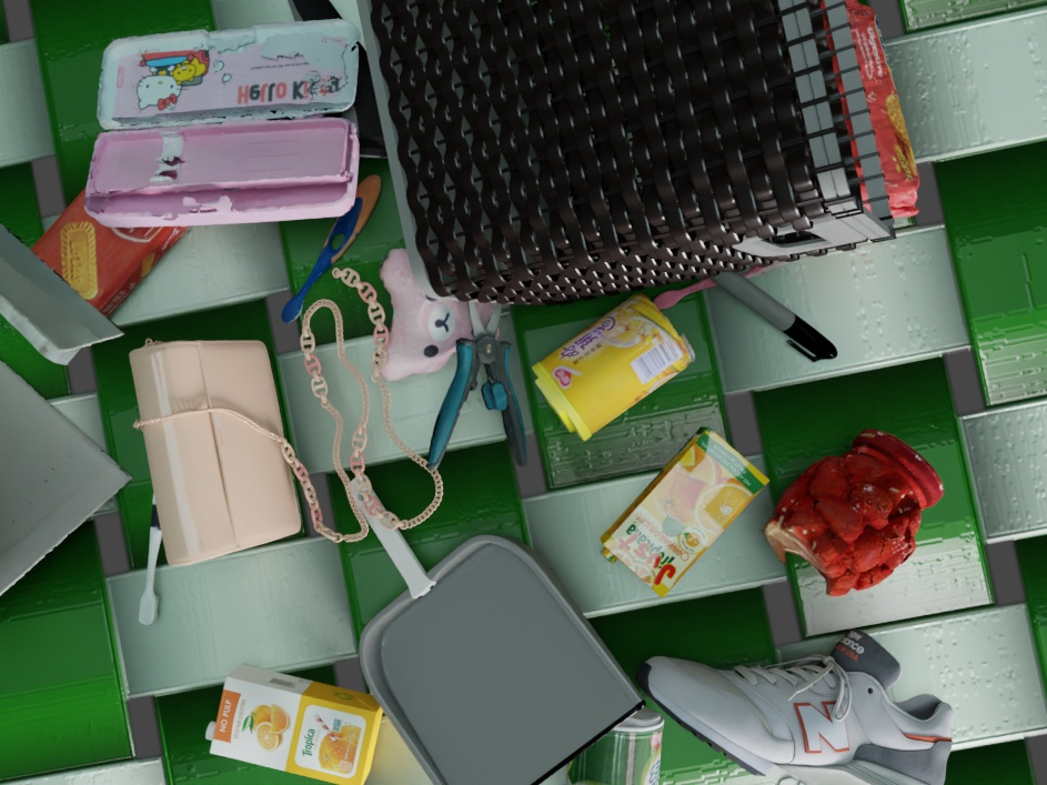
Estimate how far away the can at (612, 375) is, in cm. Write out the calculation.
Endpoints: (552, 409), (672, 324)
Real span ≈ 10.8 cm
Span in pixels = √((672 - 552)² + (409 - 324)²) = 147 px
Focal length ≈ 1020 px
Depth = focal length × real span / span in pixels = 1020 × 10.8 / 147 = 74.9 cm
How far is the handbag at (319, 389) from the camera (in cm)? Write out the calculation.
Endpoints: (142, 433), (353, 269)
Real span ≈ 18.8 cm
Span in pixels = √((353 - 142)² + (433 - 269)²) = 267 px
Depth = focal length × real span / span in pixels = 1020 × 18.8 / 267 = 71.8 cm
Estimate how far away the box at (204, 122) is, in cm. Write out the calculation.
Endpoints: (95, 143), (359, 145)
Real span ≈ 19.3 cm
Span in pixels = √((359 - 95)² + (145 - 143)²) = 264 px
Depth = focal length × real span / span in pixels = 1020 × 19.3 / 264 = 74.6 cm
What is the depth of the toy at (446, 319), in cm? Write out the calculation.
Endpoints: (397, 248), (397, 381)
Real span ≈ 10.0 cm
Span in pixels = 381 - 248 = 133 px
Depth = focal length × real span / span in pixels = 1020 × 10.0 / 133 = 76.7 cm
